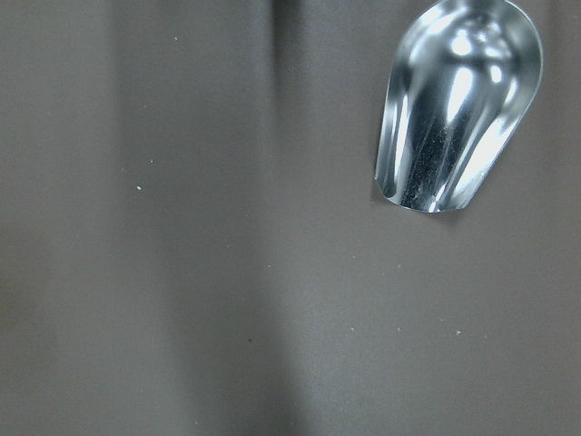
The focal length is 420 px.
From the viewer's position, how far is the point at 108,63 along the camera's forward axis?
323 millimetres

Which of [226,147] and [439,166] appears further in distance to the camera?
[226,147]

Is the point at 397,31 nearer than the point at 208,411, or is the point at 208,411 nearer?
the point at 397,31

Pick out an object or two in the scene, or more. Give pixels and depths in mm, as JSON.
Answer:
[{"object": "metal scoop", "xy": [458, 109], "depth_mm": 294}]

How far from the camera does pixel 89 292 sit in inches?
13.25

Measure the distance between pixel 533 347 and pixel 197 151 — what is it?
30.1 cm

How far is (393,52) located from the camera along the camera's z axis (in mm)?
313

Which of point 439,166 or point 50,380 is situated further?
point 50,380

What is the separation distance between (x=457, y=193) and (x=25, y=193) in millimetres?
333

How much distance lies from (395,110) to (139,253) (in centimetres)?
22.4

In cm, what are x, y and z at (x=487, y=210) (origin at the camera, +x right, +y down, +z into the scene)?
(14.8, -0.5, 31.9)

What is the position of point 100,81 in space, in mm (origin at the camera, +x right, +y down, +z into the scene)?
(-148, -105, 324)

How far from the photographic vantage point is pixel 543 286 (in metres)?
0.321

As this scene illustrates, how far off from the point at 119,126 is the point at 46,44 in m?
0.085

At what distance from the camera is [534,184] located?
316mm

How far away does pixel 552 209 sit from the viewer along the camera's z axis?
1.039 ft

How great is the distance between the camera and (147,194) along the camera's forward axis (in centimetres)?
32.9

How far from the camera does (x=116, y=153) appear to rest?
12.89 inches
